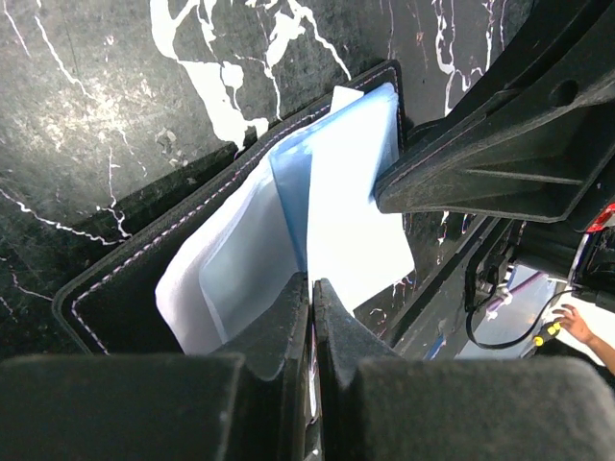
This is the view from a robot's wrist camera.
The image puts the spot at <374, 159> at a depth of 17 cm.
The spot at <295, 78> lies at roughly 14 cm from the camera.
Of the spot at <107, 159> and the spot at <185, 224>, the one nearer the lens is the spot at <107, 159>.
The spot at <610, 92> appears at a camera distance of 13 cm.
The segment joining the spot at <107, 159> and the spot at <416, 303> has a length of 24 cm.
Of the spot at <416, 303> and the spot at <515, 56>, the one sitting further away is the spot at <416, 303>.
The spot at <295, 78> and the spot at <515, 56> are 8 cm apart.
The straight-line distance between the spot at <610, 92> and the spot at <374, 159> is 8 cm.
